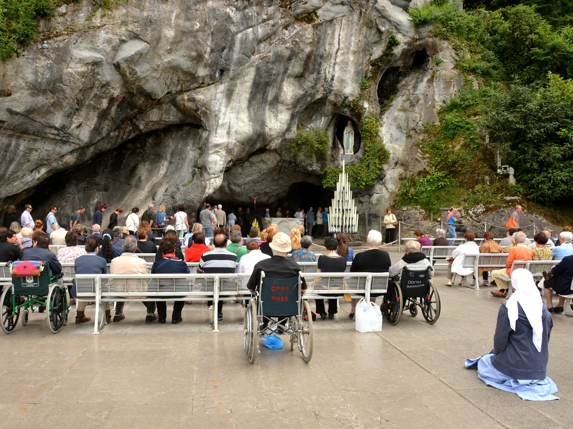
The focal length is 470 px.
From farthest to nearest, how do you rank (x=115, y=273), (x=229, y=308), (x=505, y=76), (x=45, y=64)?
(x=505, y=76) > (x=45, y=64) > (x=229, y=308) > (x=115, y=273)

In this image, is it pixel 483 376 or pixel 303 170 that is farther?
pixel 303 170

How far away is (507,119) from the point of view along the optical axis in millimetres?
16310

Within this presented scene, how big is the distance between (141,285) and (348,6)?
1476 cm

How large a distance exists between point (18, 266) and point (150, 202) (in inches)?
448

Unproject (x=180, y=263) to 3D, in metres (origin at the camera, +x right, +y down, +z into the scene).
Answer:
(-1.40, 0.65, 6.13)

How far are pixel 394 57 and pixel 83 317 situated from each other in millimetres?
16827

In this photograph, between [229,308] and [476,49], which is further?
[476,49]

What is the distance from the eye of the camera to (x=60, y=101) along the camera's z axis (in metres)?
13.9

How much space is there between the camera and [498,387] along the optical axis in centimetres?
420

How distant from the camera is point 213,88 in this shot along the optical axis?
16.1m

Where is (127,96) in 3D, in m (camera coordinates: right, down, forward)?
(-5.32, -3.95, 15.40)

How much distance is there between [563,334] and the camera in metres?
6.08

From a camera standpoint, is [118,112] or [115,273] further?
[118,112]

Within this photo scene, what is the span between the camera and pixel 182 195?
16663mm

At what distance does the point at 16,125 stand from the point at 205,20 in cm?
671

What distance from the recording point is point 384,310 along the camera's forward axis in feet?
22.0

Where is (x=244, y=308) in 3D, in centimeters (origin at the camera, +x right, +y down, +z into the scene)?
(-66, 145, 720)

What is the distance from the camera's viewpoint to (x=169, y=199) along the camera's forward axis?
54.6 ft

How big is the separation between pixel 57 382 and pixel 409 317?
4698 mm

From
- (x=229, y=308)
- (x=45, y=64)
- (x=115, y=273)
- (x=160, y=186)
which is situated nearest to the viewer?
(x=115, y=273)

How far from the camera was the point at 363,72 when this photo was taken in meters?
18.5

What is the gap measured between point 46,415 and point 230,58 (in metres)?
14.4
